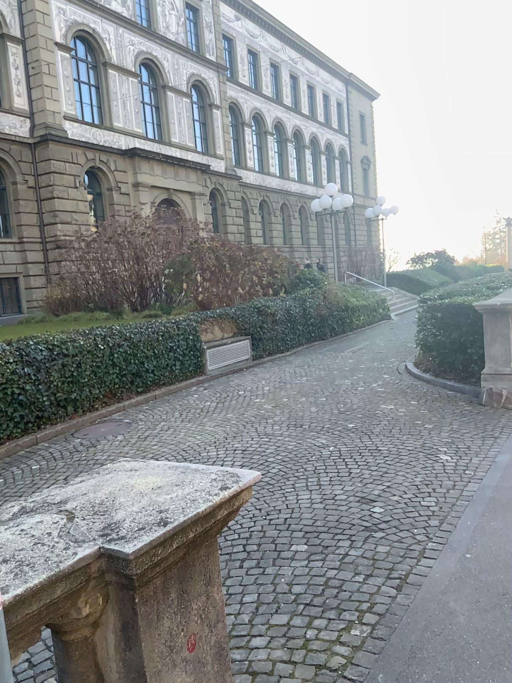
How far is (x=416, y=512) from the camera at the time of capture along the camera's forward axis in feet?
13.2

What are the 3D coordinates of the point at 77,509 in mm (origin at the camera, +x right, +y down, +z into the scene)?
(-414, 409, 1327)

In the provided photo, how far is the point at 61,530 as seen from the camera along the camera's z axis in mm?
1217

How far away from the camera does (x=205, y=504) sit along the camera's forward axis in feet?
4.53

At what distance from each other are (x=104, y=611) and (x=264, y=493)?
11.6 ft

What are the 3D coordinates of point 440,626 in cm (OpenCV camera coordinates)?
(86, 136, 265)

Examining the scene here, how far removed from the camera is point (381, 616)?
277cm

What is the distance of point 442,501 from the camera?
4.16 m

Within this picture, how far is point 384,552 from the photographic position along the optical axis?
136 inches

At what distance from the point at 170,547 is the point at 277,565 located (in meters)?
2.32

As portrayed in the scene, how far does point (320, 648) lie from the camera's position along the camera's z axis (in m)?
2.54

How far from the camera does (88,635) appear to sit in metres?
1.32

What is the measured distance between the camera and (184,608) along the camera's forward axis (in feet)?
4.69

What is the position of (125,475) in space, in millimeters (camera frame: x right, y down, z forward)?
(-358, 390, 1575)
